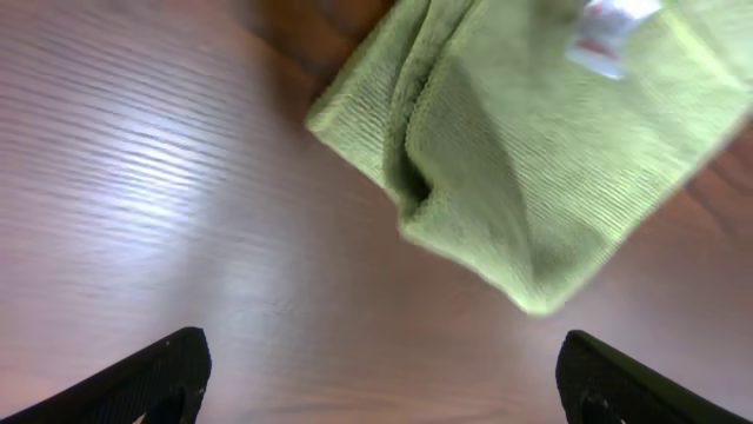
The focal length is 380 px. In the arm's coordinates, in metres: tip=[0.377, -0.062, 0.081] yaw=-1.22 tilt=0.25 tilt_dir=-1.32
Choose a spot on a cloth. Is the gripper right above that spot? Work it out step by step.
Cloth: pixel (530, 154)
Spot straight below the gripper: (330, 199)
Gap right in the image: about 0.085 m
Gap up in the image: about 0.020 m
Image right, in the arm's axes = (cos(yaw), sin(yaw)) = (cos(-1.22), sin(-1.22)) = (0.344, -0.939)
Image up, in the arm's axes = (-sin(yaw), cos(yaw)) = (0.939, 0.344)
Move = gap right * image right + gap up * image up = 0.085 * (0.344, -0.939) + 0.020 * (0.939, 0.344) = (0.048, -0.073) m
New position = tip + move = (0.377, -0.062) + (0.048, -0.073) = (0.425, -0.135) m
Distance to move = sqrt(0.048^2 + (-0.073)^2) = 0.087 m
Lined up (within 0.02 m)? 0.087 >= 0.02, so no
